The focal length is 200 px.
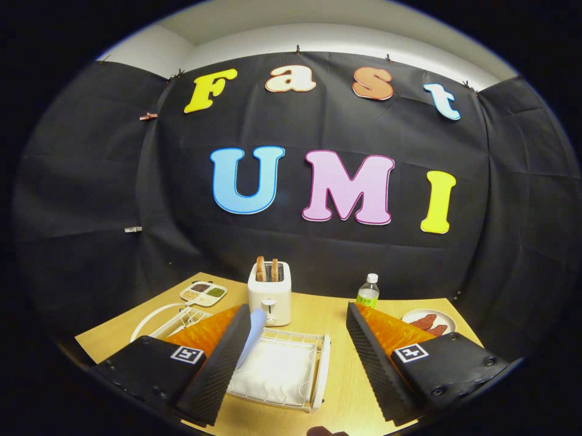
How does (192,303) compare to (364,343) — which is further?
(192,303)

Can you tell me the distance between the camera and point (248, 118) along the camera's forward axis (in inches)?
28.67

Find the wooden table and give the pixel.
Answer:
(345,388)

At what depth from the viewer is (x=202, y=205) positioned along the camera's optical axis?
788mm

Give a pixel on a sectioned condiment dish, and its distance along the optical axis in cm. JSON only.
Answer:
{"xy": [203, 292], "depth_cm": 62.7}

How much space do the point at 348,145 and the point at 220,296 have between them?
2.627 ft

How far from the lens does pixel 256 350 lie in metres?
0.386

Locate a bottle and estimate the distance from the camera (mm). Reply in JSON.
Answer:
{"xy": [368, 291], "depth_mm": 465}

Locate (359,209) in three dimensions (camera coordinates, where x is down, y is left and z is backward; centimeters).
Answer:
(-4.0, -25.6, -71.8)

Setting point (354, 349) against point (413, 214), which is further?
point (413, 214)

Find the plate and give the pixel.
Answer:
(250, 336)

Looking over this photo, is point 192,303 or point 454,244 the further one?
point 454,244

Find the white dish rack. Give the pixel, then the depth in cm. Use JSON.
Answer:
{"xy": [297, 369], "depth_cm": 32.0}

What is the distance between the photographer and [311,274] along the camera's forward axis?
76.4 centimetres

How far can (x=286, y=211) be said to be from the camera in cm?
74.7

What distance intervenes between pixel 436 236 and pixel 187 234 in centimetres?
111.7

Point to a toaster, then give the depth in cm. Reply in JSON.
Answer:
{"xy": [270, 292], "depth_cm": 46.9}

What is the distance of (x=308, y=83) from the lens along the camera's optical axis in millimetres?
687

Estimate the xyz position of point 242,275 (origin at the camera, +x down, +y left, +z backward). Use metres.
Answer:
(0.283, 0.211, -0.805)

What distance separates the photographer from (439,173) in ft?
2.167

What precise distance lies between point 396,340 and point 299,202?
0.680 m

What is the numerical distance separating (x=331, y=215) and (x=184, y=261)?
2.371 feet

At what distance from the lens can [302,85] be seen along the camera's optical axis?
2.270 ft
